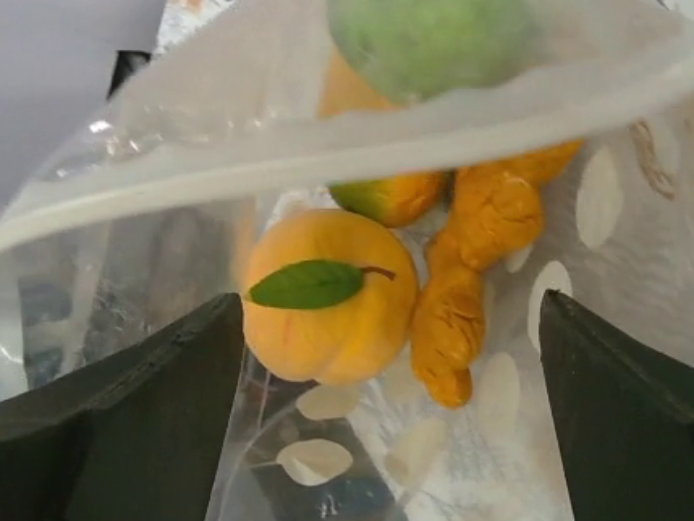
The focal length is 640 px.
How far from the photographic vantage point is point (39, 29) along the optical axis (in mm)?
543

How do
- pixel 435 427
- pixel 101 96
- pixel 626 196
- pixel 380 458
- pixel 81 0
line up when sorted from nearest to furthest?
pixel 626 196
pixel 435 427
pixel 380 458
pixel 81 0
pixel 101 96

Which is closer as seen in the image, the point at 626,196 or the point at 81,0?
the point at 626,196

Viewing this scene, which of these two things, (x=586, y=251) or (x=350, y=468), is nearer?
(x=586, y=251)

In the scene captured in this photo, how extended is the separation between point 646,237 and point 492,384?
103mm

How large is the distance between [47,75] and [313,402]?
15.47 inches

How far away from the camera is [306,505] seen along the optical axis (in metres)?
0.418

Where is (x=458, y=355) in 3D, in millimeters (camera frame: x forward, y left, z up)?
(235, -42, -35)

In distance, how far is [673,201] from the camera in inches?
8.71

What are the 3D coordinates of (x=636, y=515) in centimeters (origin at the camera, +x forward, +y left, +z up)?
(8.9, -4.1, -3.6)

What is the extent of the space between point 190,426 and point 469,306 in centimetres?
14.3

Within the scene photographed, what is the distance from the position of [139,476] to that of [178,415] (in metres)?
0.016

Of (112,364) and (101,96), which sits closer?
(112,364)

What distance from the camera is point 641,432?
0.086 meters

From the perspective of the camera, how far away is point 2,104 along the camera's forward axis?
57.8 centimetres

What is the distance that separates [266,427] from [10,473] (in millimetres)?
378

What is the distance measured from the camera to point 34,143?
0.623 m

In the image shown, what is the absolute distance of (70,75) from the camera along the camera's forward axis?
588 mm

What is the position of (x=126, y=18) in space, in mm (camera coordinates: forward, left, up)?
(567, 195, 215)

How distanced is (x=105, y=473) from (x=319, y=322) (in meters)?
0.157

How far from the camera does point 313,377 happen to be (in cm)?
25.6

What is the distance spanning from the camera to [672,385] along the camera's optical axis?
0.284ft

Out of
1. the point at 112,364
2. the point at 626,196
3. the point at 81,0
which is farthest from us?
the point at 81,0
